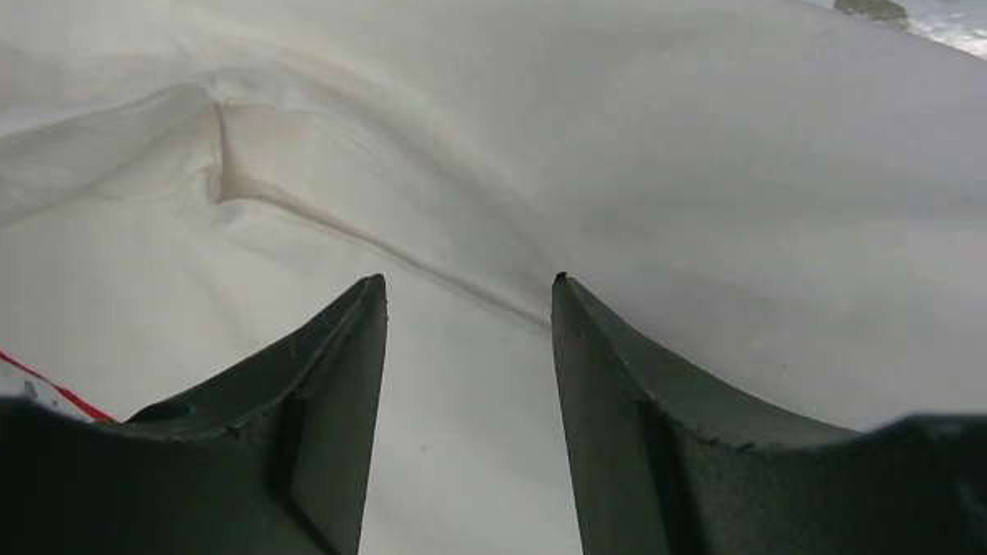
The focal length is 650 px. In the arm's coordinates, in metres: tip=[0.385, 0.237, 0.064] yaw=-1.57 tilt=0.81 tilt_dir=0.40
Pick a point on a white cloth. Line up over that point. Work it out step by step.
White cloth: at (252, 73)
Going straight down, the gripper lands at: (531, 253)
Gap right in the image ≈ -0.098 m
Gap up in the image ≈ 0.055 m
Image right, in the arm's axes = (cos(yaw), sin(yaw)) = (cos(-1.57), sin(-1.57)) = (0.001, -1.000)
Image up, in the arm's axes = (-sin(yaw), cos(yaw)) = (1.000, 0.001)
Move = gap right × image right + gap up × image up = -0.098 × (0.001, -1.000) + 0.055 × (1.000, 0.001) = (0.055, 0.098) m
New position = tip + move = (0.385, 0.237) + (0.055, 0.098) = (0.440, 0.335) m
Distance to move = √(0.055² + 0.098²) = 0.112 m
Lined up before the move (within 0.02 m)? 0.112 ≥ 0.02, so no
